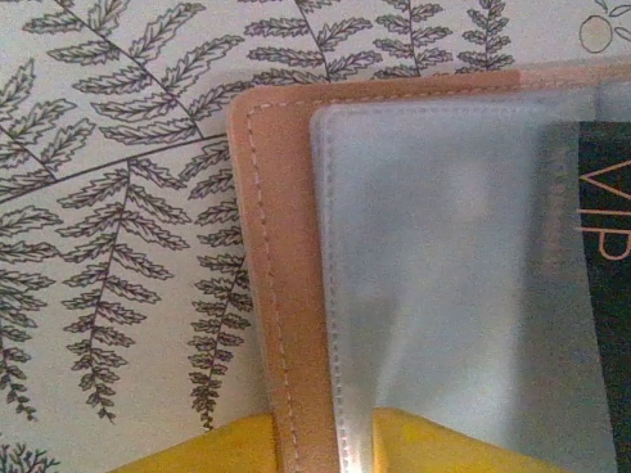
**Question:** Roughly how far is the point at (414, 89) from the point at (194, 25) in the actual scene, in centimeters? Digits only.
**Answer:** 4.1

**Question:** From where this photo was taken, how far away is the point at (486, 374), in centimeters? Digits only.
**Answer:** 9.9

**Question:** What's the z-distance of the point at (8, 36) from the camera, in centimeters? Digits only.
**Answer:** 7.8

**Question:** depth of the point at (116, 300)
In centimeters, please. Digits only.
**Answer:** 8.6

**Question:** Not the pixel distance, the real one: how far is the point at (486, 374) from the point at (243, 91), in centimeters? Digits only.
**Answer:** 7.2

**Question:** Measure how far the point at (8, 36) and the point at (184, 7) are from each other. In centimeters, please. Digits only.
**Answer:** 2.8

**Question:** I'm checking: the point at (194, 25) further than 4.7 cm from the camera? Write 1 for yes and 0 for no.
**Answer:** 1

